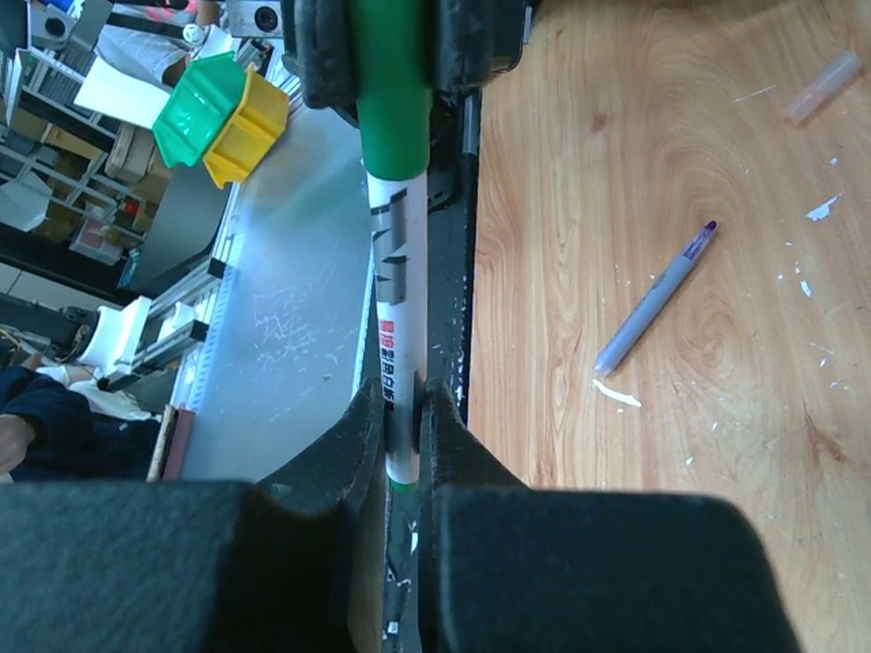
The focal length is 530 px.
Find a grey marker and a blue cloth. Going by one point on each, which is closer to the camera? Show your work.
Grey marker: pixel (685, 261), depth ~ 29.2 cm
Blue cloth: pixel (79, 442), depth ~ 97.7 cm
Comparison: 29.2 < 97.7
Closer to the camera: grey marker
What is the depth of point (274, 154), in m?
0.880
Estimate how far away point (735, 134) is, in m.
0.310
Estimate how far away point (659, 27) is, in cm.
38.3
